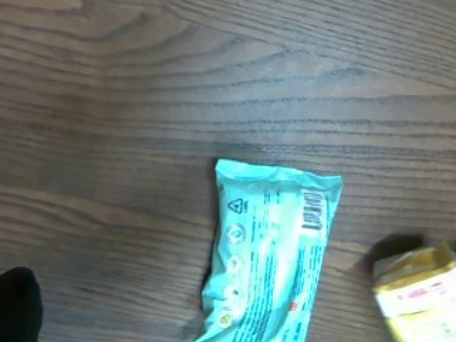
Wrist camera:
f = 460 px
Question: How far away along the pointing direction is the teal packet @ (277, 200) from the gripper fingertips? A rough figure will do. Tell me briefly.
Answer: 17 centimeters ahead.

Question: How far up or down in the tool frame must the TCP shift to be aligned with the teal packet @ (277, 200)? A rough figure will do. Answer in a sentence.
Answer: Go 9 centimeters down.

